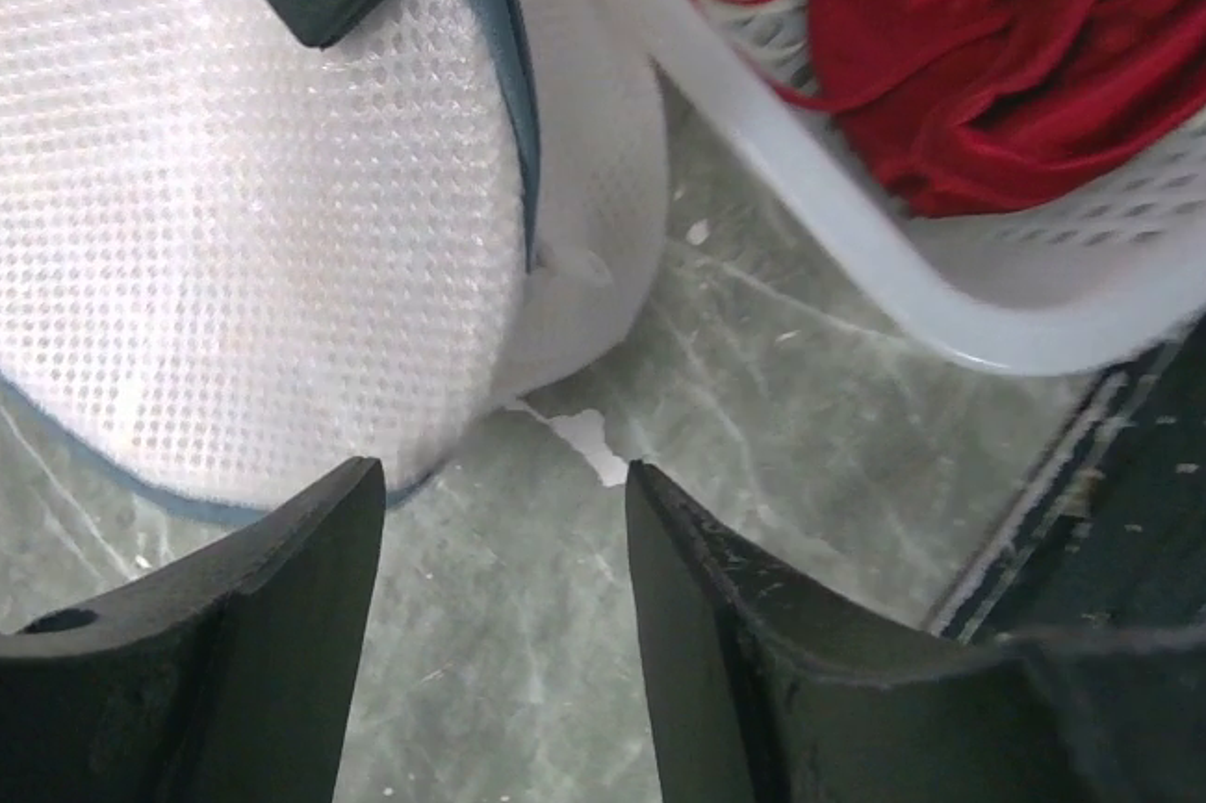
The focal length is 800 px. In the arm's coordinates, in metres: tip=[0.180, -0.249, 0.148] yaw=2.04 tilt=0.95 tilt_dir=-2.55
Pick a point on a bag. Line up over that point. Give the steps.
Bag: pixel (179, 230)
Where the gripper would land: (584, 451)
Offset right in the image: about -0.066 m
Offset up in the image: about 0.047 m
Image right, in the arm's axes = (cos(yaw), sin(yaw)) = (cos(2.04), sin(2.04)) = (-0.452, 0.892)
Image up, in the arm's axes = (-sin(yaw), cos(yaw)) = (-0.892, -0.452)
Move = offset right * image right + offset up * image up = -0.066 * (-0.452, 0.892) + 0.047 * (-0.892, -0.452) = (-0.012, -0.080) m
Target = tip + move = (0.180, -0.249) + (-0.012, -0.080) = (0.168, -0.329) m
Distance to move = sqrt((-0.012)^2 + (-0.080)^2) = 0.081 m
Lined up before moving (within 0.02 m)? 0.081 >= 0.02, so no
